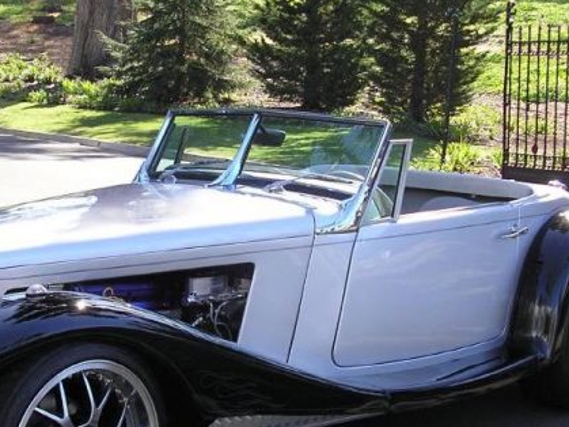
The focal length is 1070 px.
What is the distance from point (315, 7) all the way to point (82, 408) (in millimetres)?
18803

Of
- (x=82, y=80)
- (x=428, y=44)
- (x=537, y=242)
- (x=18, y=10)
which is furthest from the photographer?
(x=18, y=10)

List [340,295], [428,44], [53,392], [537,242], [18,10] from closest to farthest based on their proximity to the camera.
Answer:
[53,392] < [340,295] < [537,242] < [428,44] < [18,10]

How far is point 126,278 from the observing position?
13.6 feet

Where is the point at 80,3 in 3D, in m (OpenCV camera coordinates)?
(-5.31, -5.47, 27.90)

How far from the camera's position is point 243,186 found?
5037 millimetres

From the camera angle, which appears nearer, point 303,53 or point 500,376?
point 500,376

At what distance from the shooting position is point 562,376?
5.31 meters

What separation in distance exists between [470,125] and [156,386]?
1697cm

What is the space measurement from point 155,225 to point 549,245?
7.11 feet

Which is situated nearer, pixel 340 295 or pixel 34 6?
pixel 340 295

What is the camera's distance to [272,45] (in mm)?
22681

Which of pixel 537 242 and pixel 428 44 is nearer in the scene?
pixel 537 242

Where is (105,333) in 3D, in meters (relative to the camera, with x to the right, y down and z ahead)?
(-0.59, 0.40, 3.49)

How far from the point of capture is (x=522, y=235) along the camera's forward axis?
5.46 meters

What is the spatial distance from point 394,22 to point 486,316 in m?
15.8

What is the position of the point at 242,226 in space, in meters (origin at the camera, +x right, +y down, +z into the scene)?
(-0.17, 0.05, 4.37)

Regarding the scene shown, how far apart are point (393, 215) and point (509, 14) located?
8.70 meters

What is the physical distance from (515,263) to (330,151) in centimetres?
111

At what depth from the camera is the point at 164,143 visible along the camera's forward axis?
5557 millimetres

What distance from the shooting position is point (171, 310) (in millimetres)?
4278

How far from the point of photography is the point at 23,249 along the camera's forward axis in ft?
13.0

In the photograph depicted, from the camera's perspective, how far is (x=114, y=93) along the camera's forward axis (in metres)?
24.6
